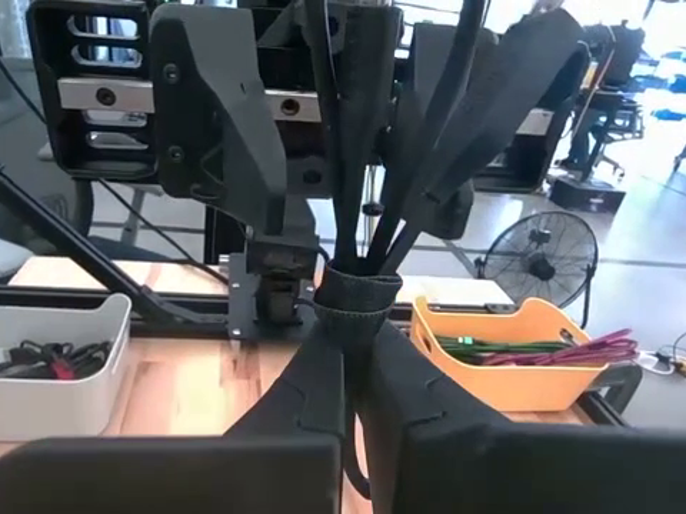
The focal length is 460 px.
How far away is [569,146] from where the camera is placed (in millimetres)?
4278

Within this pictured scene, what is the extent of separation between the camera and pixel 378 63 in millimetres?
87

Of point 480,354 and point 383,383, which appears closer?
point 383,383

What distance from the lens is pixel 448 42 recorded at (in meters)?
0.14

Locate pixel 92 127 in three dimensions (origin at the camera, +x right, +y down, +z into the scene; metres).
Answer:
(-0.092, -0.047, 0.161)

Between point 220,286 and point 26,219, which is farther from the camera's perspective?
point 220,286

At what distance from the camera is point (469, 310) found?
69.8cm

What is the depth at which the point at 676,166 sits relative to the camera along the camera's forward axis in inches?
201.28

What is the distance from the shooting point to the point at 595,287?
2.89 metres

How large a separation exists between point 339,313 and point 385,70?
48 millimetres

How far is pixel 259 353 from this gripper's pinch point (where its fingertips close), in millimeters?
462

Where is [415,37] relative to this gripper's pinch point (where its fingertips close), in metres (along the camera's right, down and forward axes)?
(0.021, -0.083, 0.027)

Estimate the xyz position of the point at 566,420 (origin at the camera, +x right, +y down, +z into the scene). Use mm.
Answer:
(253, 186, 548)

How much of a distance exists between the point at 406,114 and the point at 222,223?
0.99 meters

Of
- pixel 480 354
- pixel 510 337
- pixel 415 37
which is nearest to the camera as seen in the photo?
pixel 415 37

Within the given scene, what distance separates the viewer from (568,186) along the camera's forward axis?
13.160 ft

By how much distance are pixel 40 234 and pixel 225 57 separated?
43.9cm

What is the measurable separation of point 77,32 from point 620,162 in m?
5.65

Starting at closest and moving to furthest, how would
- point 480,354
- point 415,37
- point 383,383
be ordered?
1. point 383,383
2. point 415,37
3. point 480,354

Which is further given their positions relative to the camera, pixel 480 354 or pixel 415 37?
pixel 480 354

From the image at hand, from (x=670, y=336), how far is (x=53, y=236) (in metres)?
2.88

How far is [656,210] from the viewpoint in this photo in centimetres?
443.5

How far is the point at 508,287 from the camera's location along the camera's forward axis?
227.9cm

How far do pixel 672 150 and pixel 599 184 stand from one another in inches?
62.64

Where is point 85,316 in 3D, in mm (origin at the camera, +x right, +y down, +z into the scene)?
(-275, 63, 467)

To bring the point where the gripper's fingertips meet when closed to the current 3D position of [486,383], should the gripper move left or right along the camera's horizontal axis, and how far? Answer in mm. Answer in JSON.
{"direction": "right", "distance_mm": 150}

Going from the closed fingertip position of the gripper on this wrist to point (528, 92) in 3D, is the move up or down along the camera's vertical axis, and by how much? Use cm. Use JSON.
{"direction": "up", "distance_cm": 5.2}
